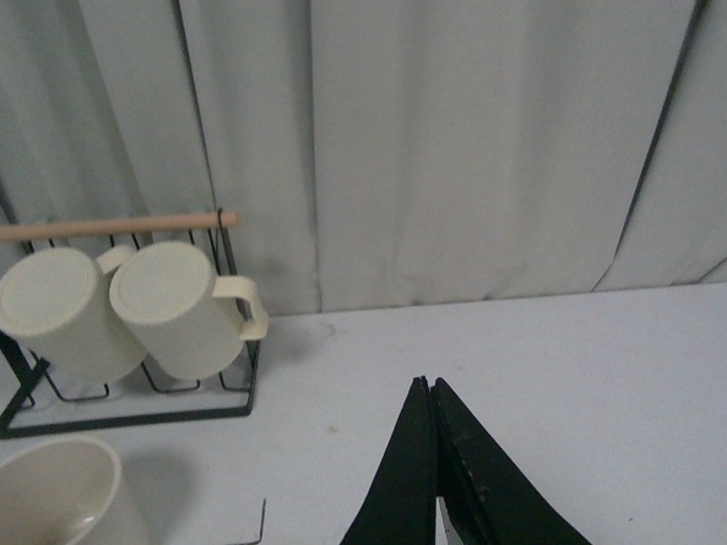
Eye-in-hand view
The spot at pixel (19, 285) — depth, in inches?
~14.1 inches.

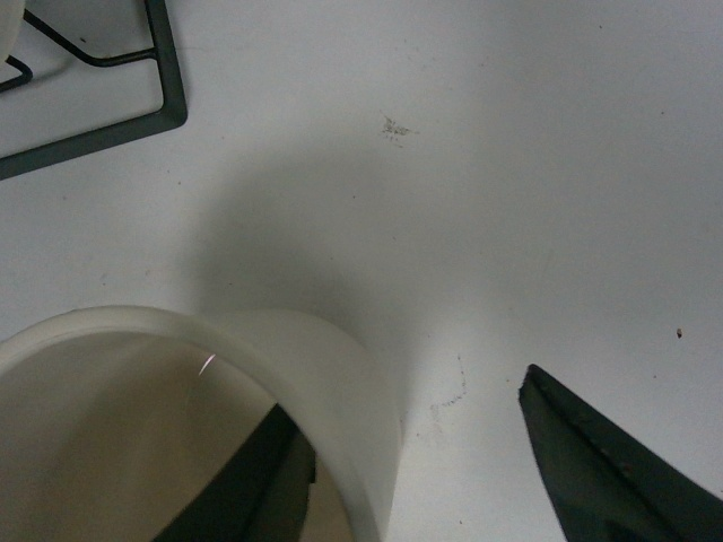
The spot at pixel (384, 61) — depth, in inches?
~6.5 inches.

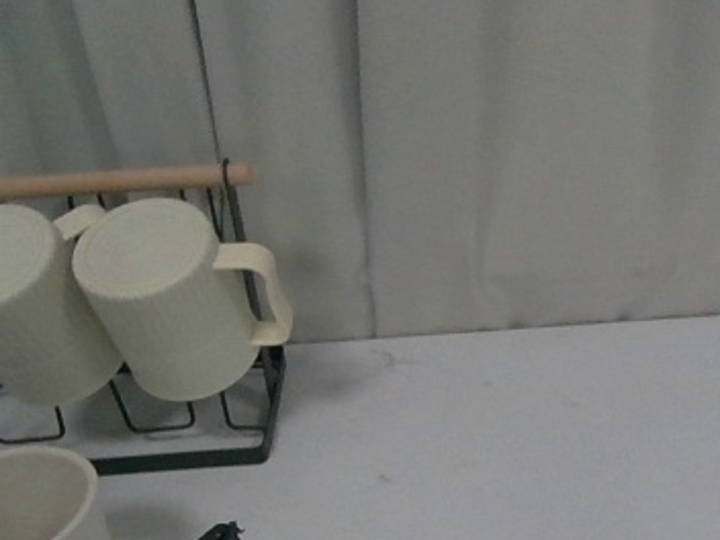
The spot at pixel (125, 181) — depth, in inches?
~20.4 inches.

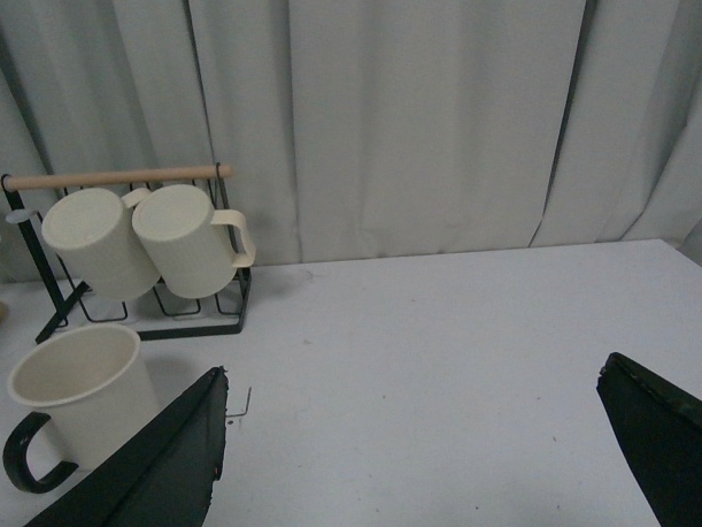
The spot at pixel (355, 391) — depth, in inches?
~17.5 inches.

